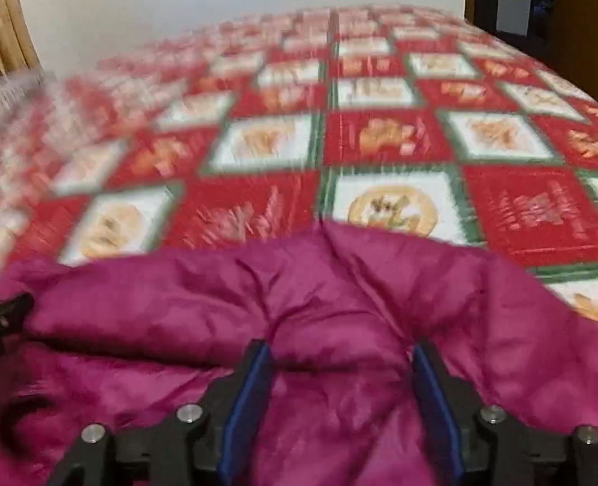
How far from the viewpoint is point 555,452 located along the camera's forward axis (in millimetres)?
55

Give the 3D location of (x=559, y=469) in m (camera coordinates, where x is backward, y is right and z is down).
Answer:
(-0.052, 0.063, 0.056)

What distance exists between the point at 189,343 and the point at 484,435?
0.366 ft

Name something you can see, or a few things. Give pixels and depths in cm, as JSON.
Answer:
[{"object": "jacket", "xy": [349, 305], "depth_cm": 13.3}, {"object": "bed", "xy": [543, 211], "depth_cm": 18.0}]

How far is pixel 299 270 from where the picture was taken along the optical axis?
0.147 m

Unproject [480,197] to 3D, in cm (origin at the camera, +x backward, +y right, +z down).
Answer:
(-19.6, 11.6, -3.1)

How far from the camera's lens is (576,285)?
13.9cm

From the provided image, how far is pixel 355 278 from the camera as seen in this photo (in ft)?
0.469

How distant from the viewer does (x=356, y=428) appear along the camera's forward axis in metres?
0.099

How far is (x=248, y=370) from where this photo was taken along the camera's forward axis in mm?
98

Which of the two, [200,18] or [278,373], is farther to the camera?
[200,18]

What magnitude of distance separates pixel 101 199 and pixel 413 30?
611 mm

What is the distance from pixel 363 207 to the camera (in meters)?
0.203

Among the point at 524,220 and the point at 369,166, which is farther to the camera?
the point at 369,166

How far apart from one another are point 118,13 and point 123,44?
207mm

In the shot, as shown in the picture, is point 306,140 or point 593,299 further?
point 306,140

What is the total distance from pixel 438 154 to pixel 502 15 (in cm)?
373.6

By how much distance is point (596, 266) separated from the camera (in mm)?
144
